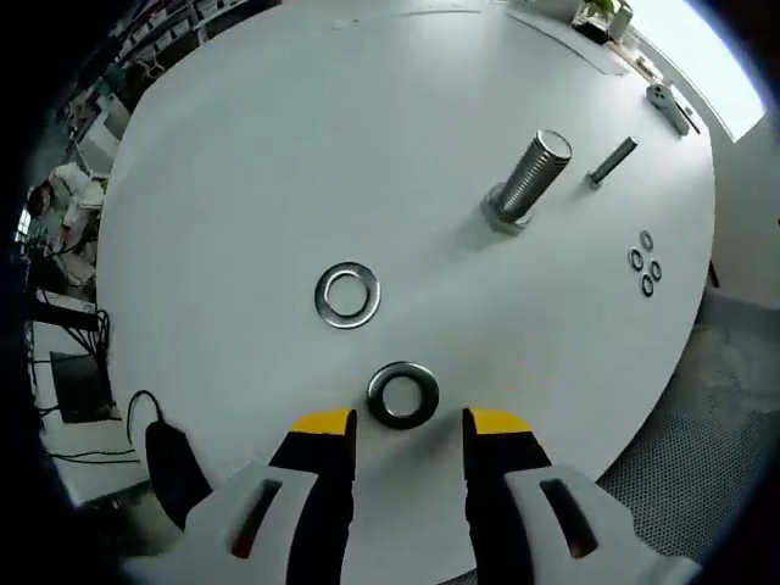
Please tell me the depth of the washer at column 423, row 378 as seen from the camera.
13.0 centimeters

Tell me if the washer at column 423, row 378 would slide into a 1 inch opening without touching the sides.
No

